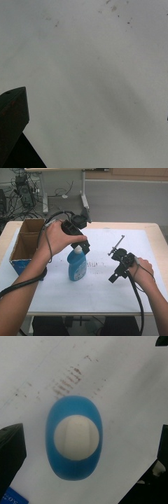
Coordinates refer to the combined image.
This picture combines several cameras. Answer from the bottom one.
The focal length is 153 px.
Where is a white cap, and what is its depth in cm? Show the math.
Position in the image: (77, 437)
Opposite edges: (54, 437), (99, 437)
Span in the image = 99 - 54 = 45 px
Actual span ≈ 3.2 cm
Distance = focal length × actual span / span in the image = 153 × 3.2 / 45 = 10.9 cm
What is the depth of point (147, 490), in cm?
32.1
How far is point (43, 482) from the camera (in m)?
0.296
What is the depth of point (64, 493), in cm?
30.0
